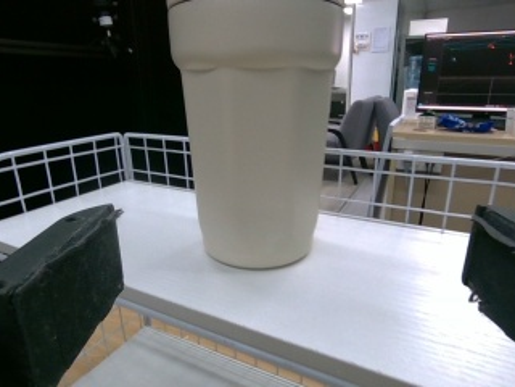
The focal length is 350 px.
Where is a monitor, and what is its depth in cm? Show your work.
Location: (504, 68)
Opposite edges: (504, 31), (504, 105)
Apparent span = 105 - 31 = 74 px
Actual span ≈ 31.9 cm
Depth = focal length · actual span / apparent span = 350 · 31.9 / 74 = 150.9 cm
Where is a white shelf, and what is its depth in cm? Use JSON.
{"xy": [404, 310], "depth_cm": 16.2}
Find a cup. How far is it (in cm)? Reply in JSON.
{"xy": [256, 137], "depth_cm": 16.7}
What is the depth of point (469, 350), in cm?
13.7
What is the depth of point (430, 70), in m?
1.664
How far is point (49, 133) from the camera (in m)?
1.135
